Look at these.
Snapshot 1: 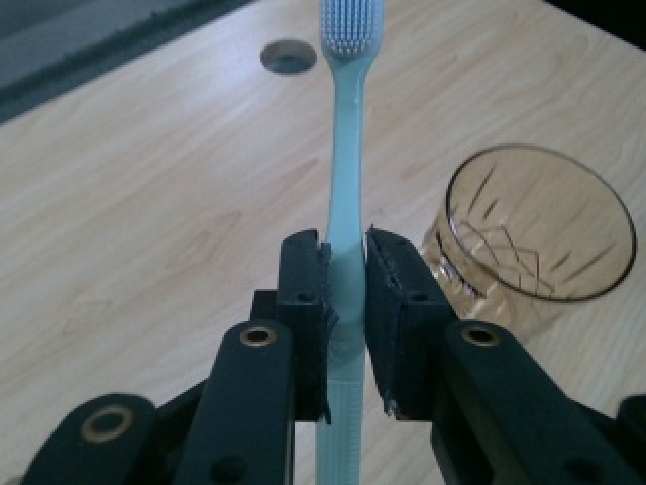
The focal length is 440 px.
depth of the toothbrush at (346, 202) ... 9.8 centimeters
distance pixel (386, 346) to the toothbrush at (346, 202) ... 3.2 centimeters
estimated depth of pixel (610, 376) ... 25.6 centimeters
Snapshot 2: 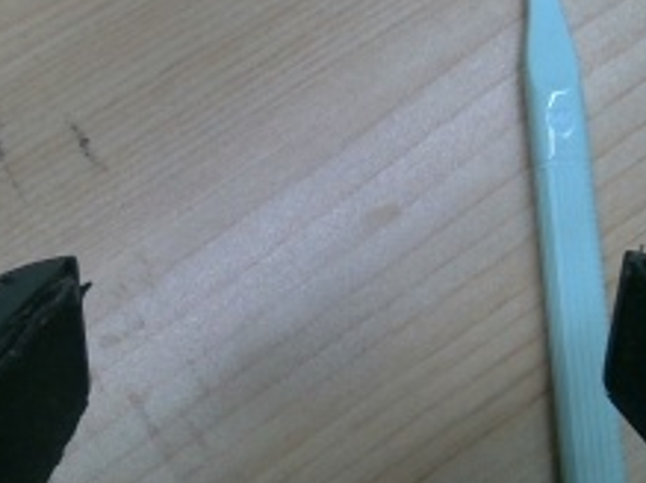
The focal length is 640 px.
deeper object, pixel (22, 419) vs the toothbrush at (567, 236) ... the toothbrush at (567, 236)
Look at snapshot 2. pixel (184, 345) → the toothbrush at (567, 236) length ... 9.3 centimeters
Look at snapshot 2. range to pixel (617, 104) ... 15.8 centimeters
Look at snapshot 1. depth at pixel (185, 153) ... 32.4 centimeters
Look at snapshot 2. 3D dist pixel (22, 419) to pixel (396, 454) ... 9.5 centimeters
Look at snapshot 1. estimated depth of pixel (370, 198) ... 31.2 centimeters
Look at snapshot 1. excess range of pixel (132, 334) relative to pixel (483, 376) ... 18.8 centimeters
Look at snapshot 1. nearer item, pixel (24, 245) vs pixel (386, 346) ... pixel (386, 346)
